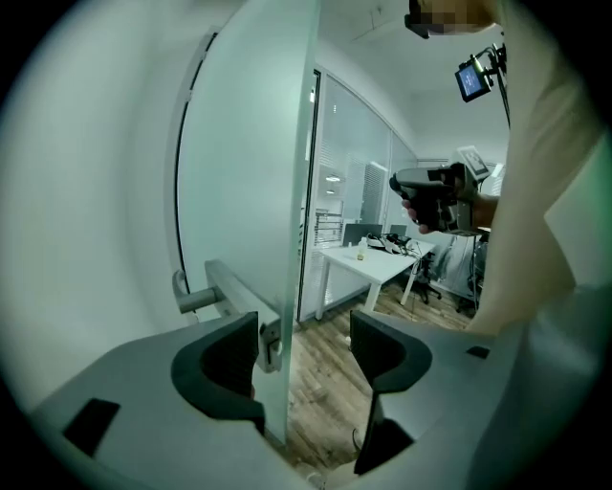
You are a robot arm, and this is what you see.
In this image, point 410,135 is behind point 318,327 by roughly 48 centimeters.
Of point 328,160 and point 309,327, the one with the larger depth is point 309,327.
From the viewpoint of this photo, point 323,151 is 103 centimeters away.
